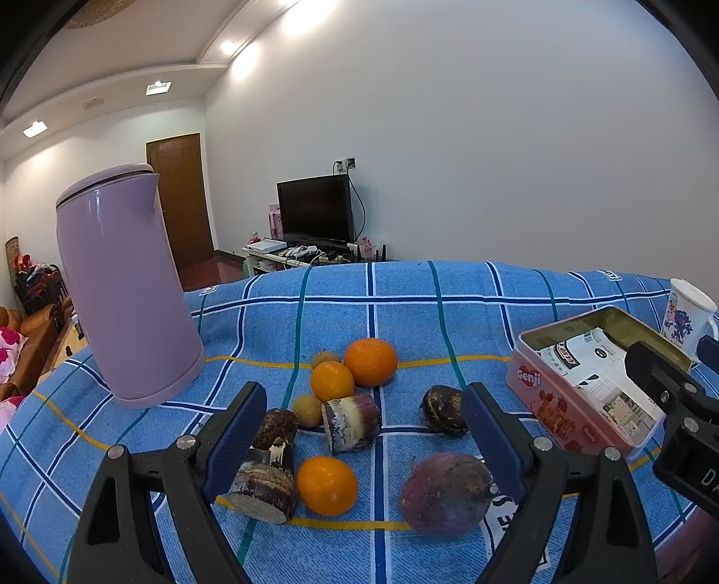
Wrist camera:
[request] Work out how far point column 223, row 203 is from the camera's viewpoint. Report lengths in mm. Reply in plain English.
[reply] 3282 mm.
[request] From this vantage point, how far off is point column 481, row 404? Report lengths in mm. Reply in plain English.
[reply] Depth: 92 mm.
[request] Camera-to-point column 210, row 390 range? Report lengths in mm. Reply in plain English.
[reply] Around 232 mm.
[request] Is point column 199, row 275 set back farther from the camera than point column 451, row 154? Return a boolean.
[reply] true
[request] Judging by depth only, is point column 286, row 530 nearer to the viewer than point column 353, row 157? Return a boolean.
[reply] true
